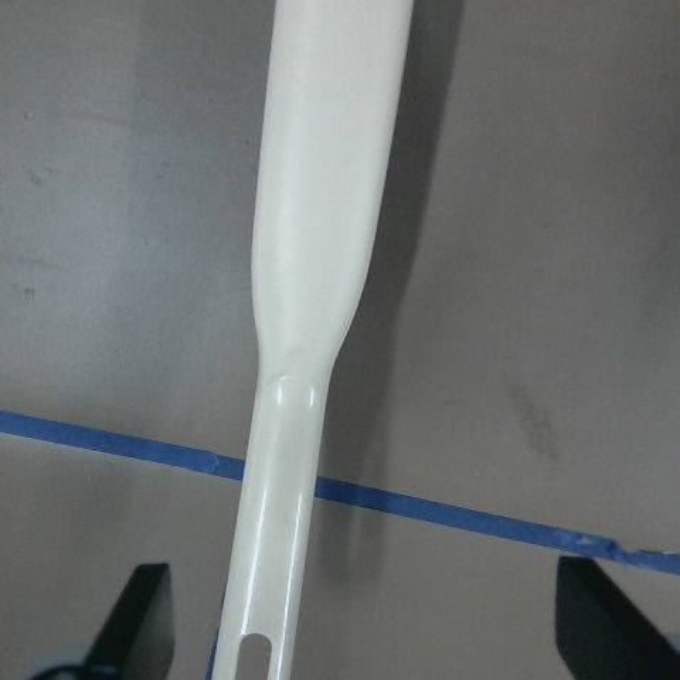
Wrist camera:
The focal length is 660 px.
Before grasping the white brush, what lateral and vertical alignment move is needed? Answer: left: 0 inches; up: 5 inches
If the gripper moves 2 inches in the direction it points, is it still short of the white brush, or not? (yes/no) Answer: no
